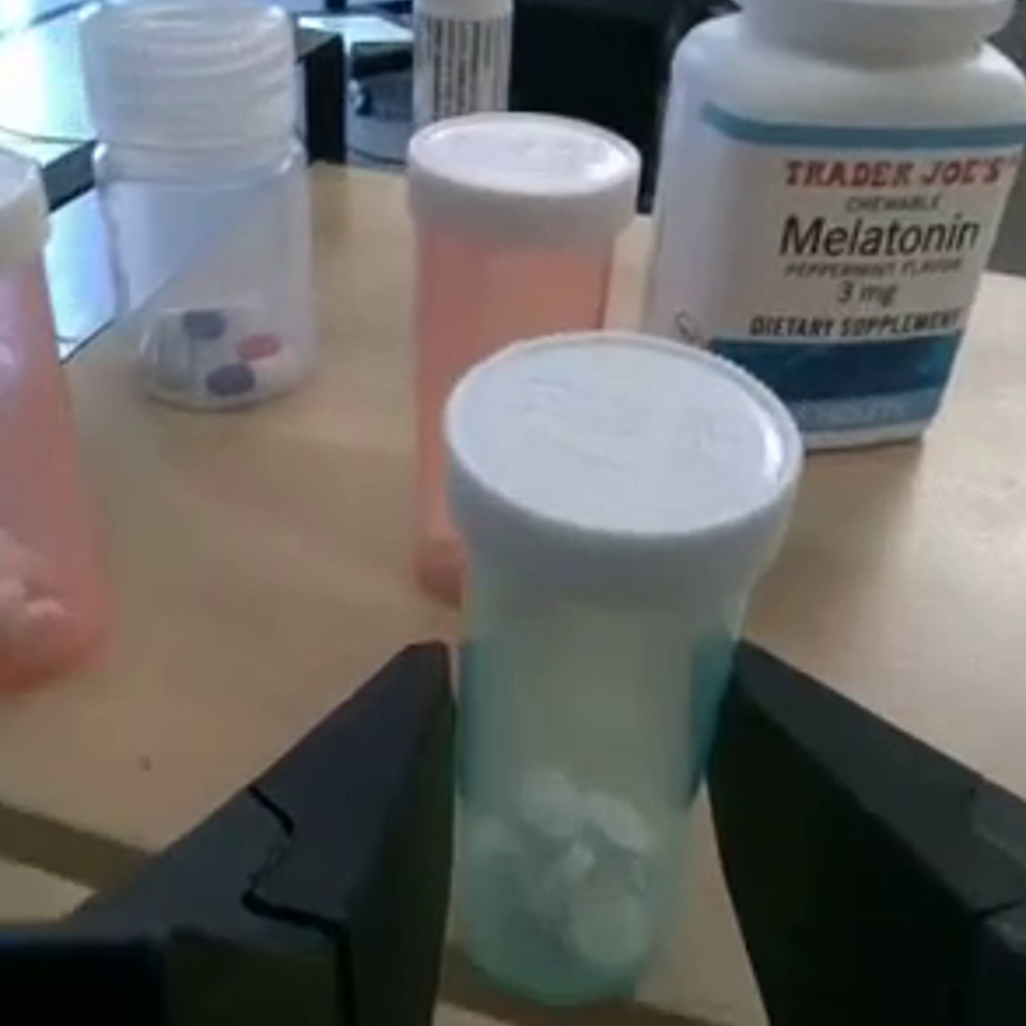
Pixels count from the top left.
Operator: Leaving out the nearer of the white Melatonin bottle near <852, 159> and the white cap near <621, 439> to the camera, is the white Melatonin bottle near <852, 159> the one left?
Robot: Yes
Operator: If the picture were mirrored horizontally, on which side of the white cap near <621, 439> would the white Melatonin bottle near <852, 159> show up, right or left?
Robot: Left
Operator: Which side of the frame, left or right, would you cut away to lose the white cap near <621, 439> while keeping the white Melatonin bottle near <852, 159>?
Robot: Left
